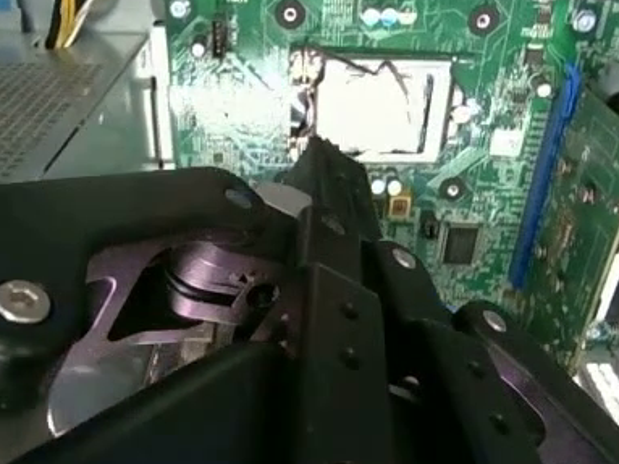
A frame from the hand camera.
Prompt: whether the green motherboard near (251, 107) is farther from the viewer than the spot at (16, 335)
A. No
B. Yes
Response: B

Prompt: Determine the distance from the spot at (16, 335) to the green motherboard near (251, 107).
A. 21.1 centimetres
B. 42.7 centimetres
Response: A

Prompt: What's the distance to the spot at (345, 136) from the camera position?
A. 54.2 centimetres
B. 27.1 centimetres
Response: B

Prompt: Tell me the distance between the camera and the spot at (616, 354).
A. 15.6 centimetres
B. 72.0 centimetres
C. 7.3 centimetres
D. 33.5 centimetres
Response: D

